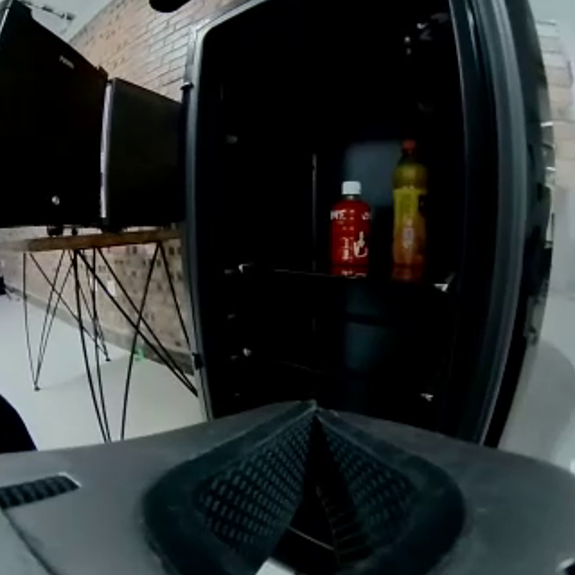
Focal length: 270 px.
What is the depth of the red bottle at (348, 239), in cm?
42.2
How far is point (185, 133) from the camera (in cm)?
31.2
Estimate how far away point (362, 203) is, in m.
0.413
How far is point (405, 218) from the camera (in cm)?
40.7
